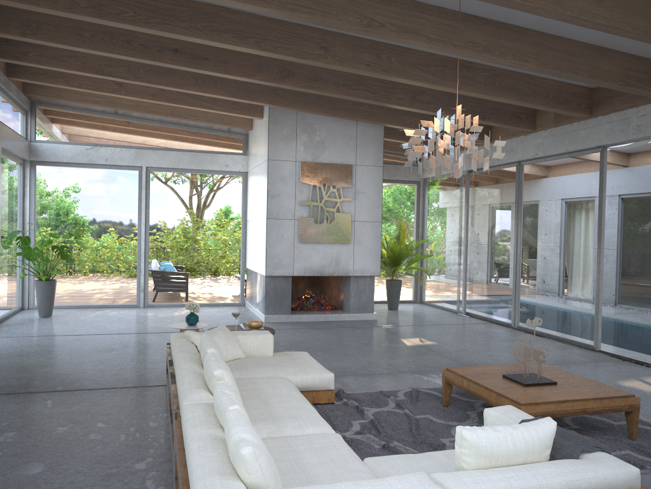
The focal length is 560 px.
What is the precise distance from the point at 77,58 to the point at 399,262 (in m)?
6.53

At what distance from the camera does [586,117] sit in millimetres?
7607

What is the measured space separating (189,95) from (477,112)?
4.64 metres

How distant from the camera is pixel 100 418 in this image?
4.45 metres

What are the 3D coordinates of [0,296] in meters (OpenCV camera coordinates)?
(-5.09, 0.81, 8.83)

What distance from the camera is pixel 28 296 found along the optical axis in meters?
10.2

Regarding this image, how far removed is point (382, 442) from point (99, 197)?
328 inches

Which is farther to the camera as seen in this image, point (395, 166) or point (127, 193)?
point (395, 166)

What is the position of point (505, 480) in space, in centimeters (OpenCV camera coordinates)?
(73, 96, 231)

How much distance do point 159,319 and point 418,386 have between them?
5.24 meters

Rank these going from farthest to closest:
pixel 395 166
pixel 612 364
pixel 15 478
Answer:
1. pixel 395 166
2. pixel 612 364
3. pixel 15 478

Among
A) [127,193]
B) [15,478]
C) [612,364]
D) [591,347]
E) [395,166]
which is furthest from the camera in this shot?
[395,166]

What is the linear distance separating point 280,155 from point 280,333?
297cm

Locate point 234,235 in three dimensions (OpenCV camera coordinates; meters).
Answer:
(-1.83, -0.18, 11.28)

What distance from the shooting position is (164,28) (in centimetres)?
592

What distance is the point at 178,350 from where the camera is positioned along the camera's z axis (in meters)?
4.62

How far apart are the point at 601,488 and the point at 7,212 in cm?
941

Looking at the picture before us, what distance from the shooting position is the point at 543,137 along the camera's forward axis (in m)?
8.48

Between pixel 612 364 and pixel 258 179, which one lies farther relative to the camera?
pixel 258 179

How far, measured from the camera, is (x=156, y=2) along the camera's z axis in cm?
589

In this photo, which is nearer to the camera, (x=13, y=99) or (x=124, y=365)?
(x=124, y=365)

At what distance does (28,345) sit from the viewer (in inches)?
280

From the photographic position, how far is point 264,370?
4.87m
